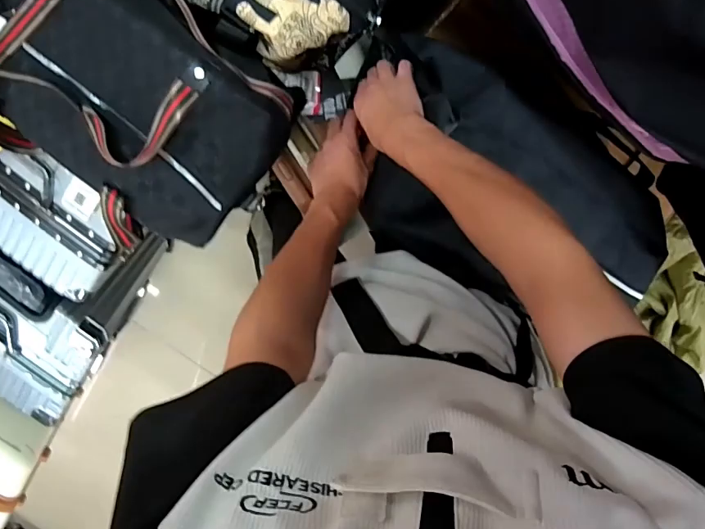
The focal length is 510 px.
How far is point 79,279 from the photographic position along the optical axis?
75.8cm

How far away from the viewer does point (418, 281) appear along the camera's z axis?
0.556m

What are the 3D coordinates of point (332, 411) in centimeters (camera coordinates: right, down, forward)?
(-1.2, 9.3, 31.1)

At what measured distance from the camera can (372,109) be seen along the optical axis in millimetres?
543

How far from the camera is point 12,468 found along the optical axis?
0.839 m

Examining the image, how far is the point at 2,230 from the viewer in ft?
2.342

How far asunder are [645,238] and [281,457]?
0.642m

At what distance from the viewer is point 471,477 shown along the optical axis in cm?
23.6

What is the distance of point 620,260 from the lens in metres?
0.673

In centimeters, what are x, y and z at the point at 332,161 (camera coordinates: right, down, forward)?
(-2.4, -12.5, 60.4)

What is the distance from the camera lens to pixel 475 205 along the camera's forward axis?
397 millimetres

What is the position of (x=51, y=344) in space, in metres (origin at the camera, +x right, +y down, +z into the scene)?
(-0.539, 0.145, 0.781)

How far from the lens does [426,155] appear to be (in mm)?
458
